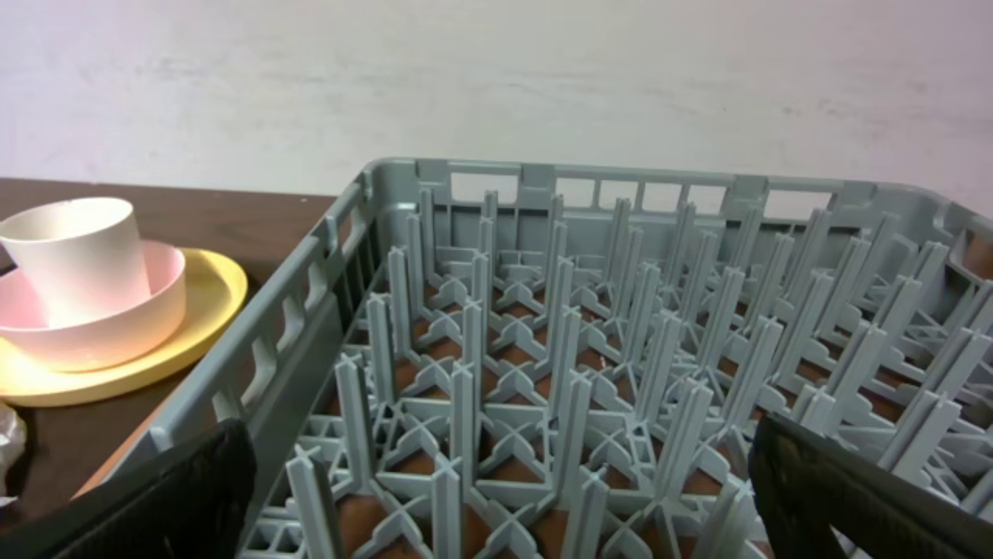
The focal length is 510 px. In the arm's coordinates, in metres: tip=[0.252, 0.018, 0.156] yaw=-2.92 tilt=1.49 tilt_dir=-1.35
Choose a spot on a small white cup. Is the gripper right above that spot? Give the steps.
Small white cup: at (70, 239)
Spot straight below the gripper: below the picture
Error right in the picture ≈ -0.270 m
Error up in the picture ≈ 0.219 m
Picture right, in the arm's axes = (cos(yaw), sin(yaw)) = (cos(-2.92), sin(-2.92)) = (-0.976, -0.220)
Picture up, in the arm's axes = (-sin(yaw), cos(yaw)) = (0.220, -0.976)
Move = error right · picture right + error up · picture up = -0.270 · (-0.976, -0.220) + 0.219 · (0.220, -0.976) = (0.312, -0.154) m
Goal = tip + move = (0.252, 0.018) + (0.312, -0.154) = (0.564, -0.136) m
Distance to move = √(0.312² + (-0.154)²) = 0.348 m
Lined up (within 0.02 m)? 0.348 ≥ 0.02, so no
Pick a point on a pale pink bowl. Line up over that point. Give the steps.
Pale pink bowl: at (104, 342)
Spot straight below the gripper: below the picture
Error right in the picture ≈ -0.252 m
Error up in the picture ≈ 0.192 m
Picture right, in the arm's axes = (cos(yaw), sin(yaw)) = (cos(-2.92), sin(-2.92)) = (-0.976, -0.220)
Picture up, in the arm's axes = (-sin(yaw), cos(yaw)) = (0.220, -0.976)
Move = error right · picture right + error up · picture up = -0.252 · (-0.976, -0.220) + 0.192 · (0.220, -0.976) = (0.288, -0.132) m
Goal = tip + move = (0.252, 0.018) + (0.288, -0.132) = (0.540, -0.114) m
Distance to move = √(0.288² + (-0.132)²) = 0.317 m
Lined up before moving (within 0.02 m)? 0.317 ≥ 0.02, so no
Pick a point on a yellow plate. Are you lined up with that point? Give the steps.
Yellow plate: at (36, 387)
Spot straight below the gripper: below the picture
Error right in the picture ≈ -0.289 m
Error up in the picture ≈ 0.172 m
Picture right, in the arm's axes = (cos(yaw), sin(yaw)) = (cos(-2.92), sin(-2.92)) = (-0.976, -0.220)
Picture up, in the arm's axes = (-sin(yaw), cos(yaw)) = (0.220, -0.976)
Move = error right · picture right + error up · picture up = -0.289 · (-0.976, -0.220) + 0.172 · (0.220, -0.976) = (0.320, -0.104) m
Goal = tip + move = (0.252, 0.018) + (0.320, -0.104) = (0.572, -0.086) m
Distance to move = √(0.320² + (-0.104)²) = 0.336 m
Lined up (within 0.02 m)? 0.336 ≥ 0.02, so no
